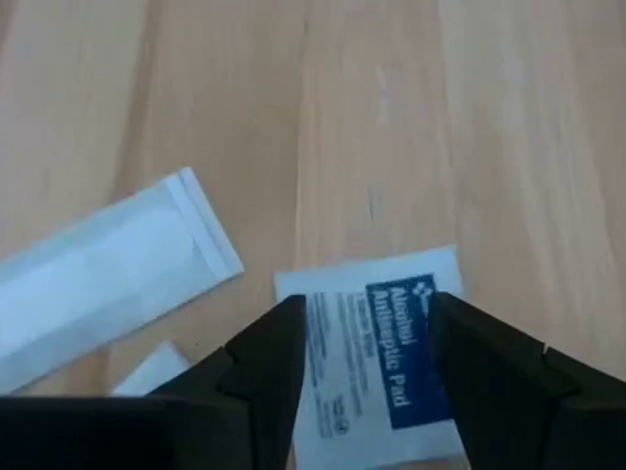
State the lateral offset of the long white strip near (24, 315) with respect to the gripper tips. left 9 centimetres
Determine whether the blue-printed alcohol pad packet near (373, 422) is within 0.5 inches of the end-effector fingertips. no
